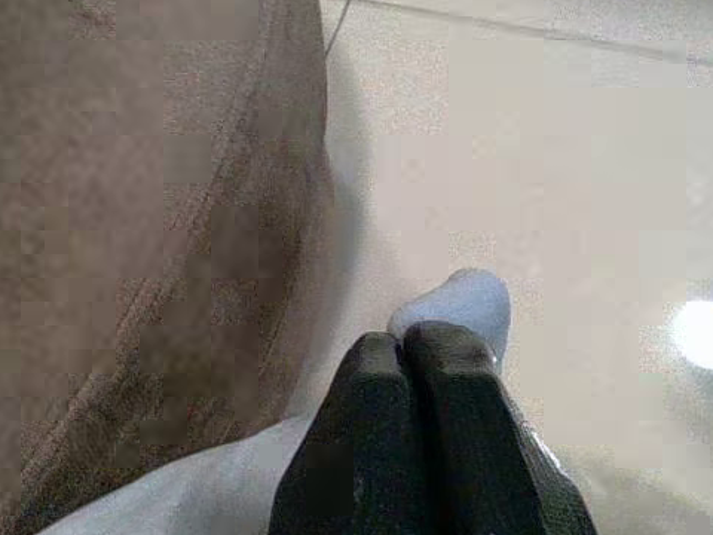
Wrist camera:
shallower of pixel <24, 321> and pixel <594, 106>	pixel <24, 321>
depth of pixel <514, 201>	23.2 inches
pixel <502, 125> depth estimate	24.6 inches
spatial distance pixel <502, 125> to pixel <594, 106>	3.7 inches
spatial distance pixel <514, 201> to pixel <559, 109>	4.5 inches
distance camera to pixel <465, 345>	3.3 inches
pixel <464, 115> depth from viewpoint	25.0 inches
depth at pixel <559, 109>	24.5 inches
